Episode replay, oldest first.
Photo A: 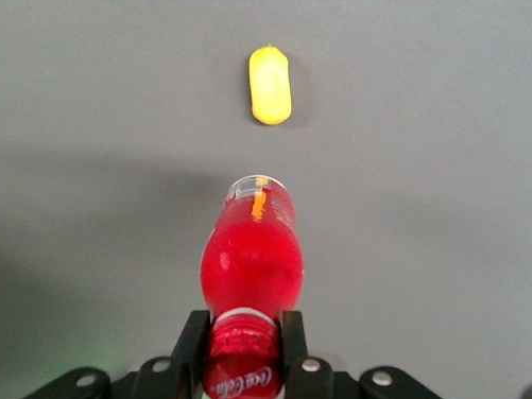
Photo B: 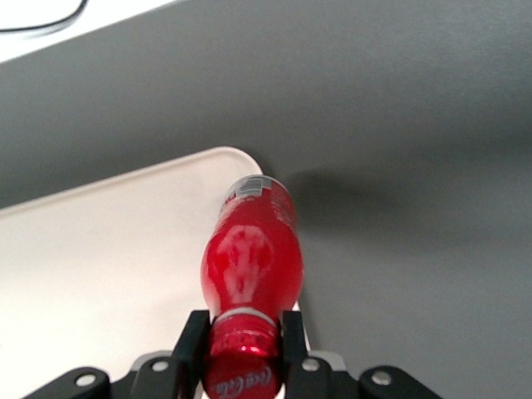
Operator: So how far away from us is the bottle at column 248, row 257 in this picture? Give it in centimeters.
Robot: 17.6
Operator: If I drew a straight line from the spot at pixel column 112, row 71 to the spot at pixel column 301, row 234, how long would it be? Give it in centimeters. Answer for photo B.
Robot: 22.3
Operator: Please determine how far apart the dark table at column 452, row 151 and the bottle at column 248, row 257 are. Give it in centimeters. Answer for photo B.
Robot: 23.3
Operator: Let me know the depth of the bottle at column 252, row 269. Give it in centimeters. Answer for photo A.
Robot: 17.5
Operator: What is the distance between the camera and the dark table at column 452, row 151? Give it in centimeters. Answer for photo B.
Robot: 33.3
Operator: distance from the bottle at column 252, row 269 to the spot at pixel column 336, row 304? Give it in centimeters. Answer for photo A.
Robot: 43.0
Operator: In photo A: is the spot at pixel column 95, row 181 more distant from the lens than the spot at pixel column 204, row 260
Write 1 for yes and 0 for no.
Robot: 1
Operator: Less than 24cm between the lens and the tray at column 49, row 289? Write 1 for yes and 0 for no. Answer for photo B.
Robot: 0
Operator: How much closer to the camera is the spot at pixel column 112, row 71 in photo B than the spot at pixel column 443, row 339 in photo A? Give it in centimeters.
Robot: 23.5
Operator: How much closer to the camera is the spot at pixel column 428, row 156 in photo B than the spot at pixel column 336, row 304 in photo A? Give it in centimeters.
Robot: 23.9
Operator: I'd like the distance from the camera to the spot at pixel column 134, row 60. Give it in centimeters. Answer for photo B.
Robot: 36.3
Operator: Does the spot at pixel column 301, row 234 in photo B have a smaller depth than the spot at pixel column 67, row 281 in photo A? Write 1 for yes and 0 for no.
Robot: 1
